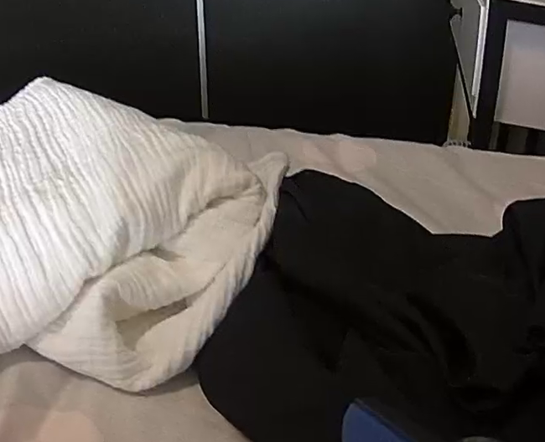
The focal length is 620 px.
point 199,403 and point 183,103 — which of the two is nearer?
point 199,403

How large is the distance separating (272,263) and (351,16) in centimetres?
122.8

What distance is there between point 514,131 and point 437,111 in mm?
822

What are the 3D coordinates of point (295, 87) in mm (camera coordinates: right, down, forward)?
(65, -341, 1591)

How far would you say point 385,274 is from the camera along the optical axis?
0.353 metres

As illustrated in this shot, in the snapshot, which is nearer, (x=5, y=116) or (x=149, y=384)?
(x=149, y=384)

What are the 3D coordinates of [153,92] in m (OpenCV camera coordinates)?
(-0.318, -0.355, 1.679)

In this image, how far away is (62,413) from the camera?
12.88 inches

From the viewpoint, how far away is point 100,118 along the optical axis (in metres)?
0.440

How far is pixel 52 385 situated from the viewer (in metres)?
0.342

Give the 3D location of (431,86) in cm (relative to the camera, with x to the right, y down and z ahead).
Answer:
(40.3, -33.2, 151.1)

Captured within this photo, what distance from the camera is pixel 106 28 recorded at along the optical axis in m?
1.601

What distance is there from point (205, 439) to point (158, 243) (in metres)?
0.127

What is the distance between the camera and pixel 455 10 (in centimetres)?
95.4

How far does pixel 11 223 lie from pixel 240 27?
127.2 centimetres

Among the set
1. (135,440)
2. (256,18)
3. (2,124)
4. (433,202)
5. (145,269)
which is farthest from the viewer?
(256,18)

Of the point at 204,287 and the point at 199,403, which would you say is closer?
the point at 199,403

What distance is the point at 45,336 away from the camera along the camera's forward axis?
348 millimetres

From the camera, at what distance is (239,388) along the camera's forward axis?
1.047 ft

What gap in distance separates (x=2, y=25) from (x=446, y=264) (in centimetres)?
166.9

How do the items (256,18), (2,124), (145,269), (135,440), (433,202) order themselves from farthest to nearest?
(256,18) → (433,202) → (2,124) → (145,269) → (135,440)

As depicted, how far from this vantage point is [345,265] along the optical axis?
0.354m

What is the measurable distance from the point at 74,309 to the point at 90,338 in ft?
0.083
